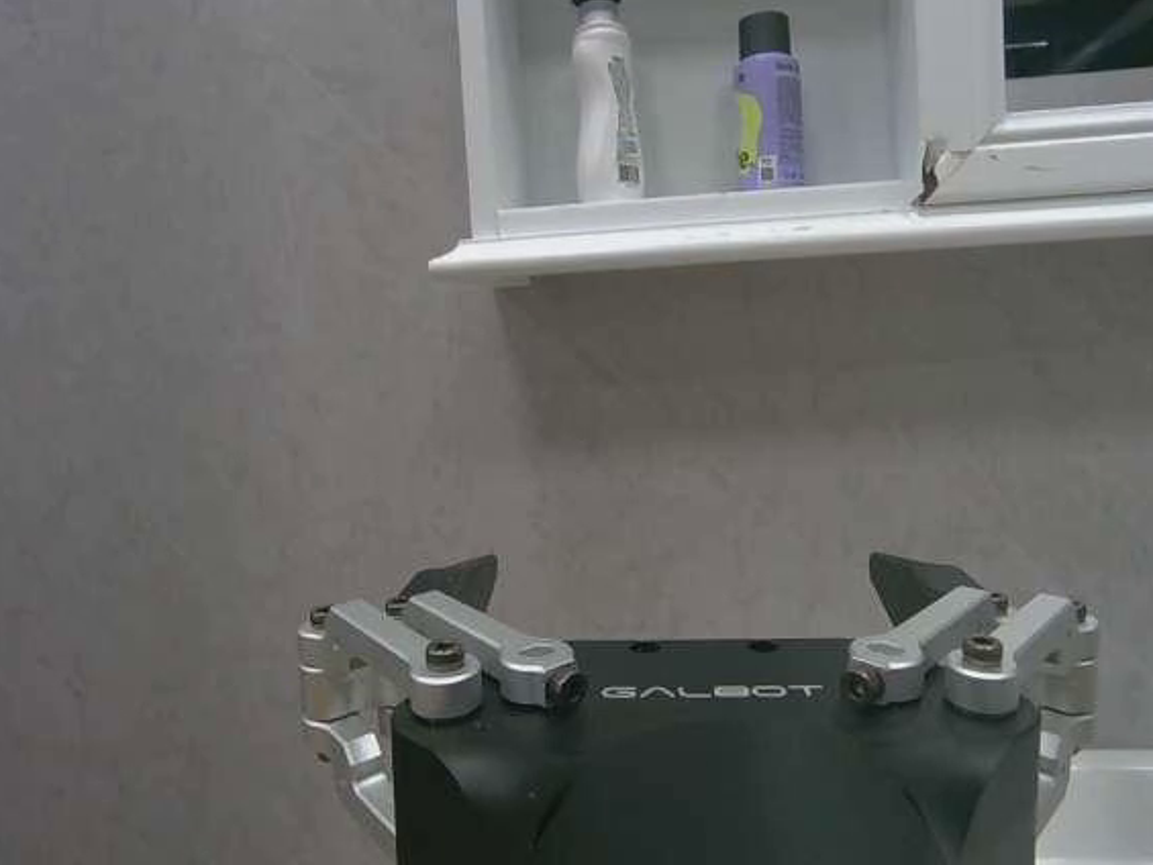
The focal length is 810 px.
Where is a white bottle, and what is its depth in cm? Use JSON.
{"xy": [611, 166], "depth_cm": 39.9}
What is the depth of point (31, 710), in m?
0.530
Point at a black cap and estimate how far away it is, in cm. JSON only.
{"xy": [766, 29], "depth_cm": 39.7}
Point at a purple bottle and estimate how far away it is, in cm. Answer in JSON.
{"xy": [770, 98], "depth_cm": 39.6}
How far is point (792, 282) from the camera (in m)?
0.449
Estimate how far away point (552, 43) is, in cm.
44.6
